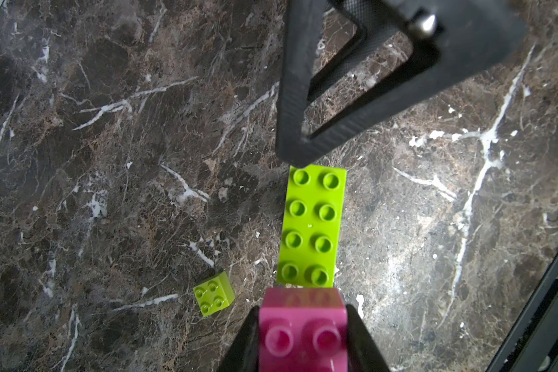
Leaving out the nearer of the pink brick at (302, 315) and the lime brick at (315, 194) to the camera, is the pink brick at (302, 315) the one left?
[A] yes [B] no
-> B
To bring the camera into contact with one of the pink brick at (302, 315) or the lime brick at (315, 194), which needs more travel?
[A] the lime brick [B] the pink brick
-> A
